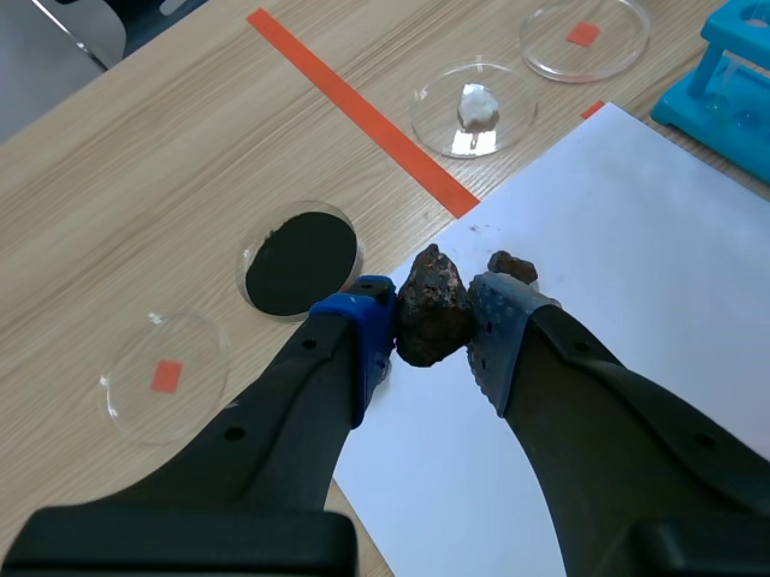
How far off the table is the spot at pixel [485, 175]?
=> ~0.000 metres
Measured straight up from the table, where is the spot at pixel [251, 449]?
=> ~0.202 metres
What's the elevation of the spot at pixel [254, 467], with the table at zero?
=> ~0.204 metres
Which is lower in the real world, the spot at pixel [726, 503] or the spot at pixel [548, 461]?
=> the spot at pixel [548, 461]
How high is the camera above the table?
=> ~0.270 metres
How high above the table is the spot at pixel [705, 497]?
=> ~0.197 metres
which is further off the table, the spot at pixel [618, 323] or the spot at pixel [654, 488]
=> the spot at pixel [654, 488]
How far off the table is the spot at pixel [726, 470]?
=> ~0.195 metres
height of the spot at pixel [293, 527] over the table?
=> ~0.219 metres
